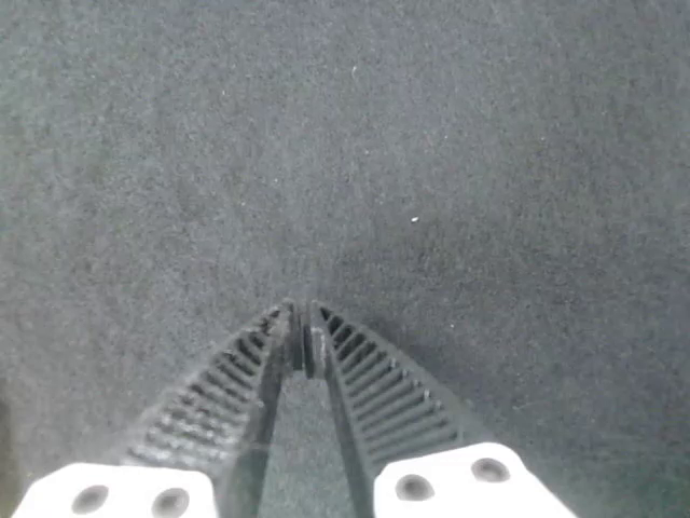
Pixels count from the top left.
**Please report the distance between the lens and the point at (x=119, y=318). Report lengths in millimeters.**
142 mm

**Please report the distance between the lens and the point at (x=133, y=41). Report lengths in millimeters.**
142 mm

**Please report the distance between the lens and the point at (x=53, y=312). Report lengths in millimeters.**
143 mm

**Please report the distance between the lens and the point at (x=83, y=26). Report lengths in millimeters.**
143 mm

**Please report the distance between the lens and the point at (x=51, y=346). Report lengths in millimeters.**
143 mm

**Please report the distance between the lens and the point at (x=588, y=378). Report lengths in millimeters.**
135 mm

